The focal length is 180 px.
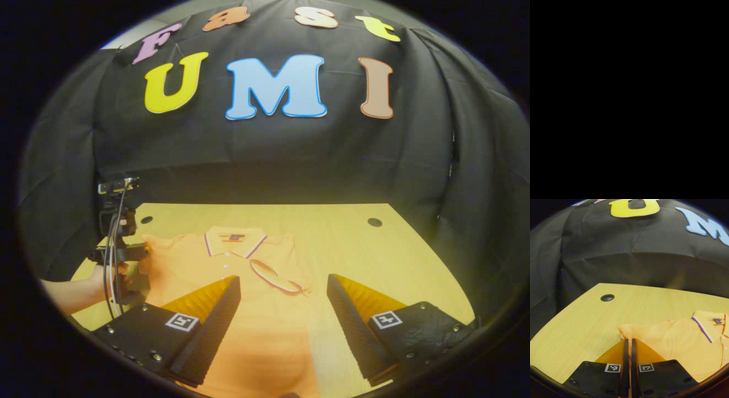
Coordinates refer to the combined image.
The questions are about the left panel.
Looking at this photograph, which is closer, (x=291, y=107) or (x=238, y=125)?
(x=291, y=107)

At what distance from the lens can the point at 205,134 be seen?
0.572 m

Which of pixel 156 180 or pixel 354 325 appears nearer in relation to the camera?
pixel 354 325

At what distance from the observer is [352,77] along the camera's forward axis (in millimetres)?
417

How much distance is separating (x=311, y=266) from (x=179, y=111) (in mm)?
730

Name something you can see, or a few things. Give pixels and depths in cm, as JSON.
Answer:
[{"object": "orange polo shirt", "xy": [260, 309], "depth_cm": 27.1}, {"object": "wooden table", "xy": [398, 260], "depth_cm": 33.8}]

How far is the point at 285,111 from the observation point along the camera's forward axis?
1.692 feet

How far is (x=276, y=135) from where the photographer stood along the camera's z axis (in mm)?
557

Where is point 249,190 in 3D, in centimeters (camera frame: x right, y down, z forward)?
(-5.7, -3.4, 65.5)

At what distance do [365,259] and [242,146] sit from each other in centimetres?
54.8

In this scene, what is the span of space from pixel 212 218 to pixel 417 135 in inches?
33.89

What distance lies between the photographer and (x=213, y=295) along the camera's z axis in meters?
0.107

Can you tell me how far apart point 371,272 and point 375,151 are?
485 millimetres

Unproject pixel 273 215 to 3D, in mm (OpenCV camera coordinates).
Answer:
(29, 65, 599)

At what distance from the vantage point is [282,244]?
0.436 metres

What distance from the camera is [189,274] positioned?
1.150 feet

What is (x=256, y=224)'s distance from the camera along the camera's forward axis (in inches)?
21.81

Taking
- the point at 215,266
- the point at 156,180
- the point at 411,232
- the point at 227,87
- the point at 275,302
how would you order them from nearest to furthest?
the point at 275,302
the point at 215,266
the point at 411,232
the point at 227,87
the point at 156,180
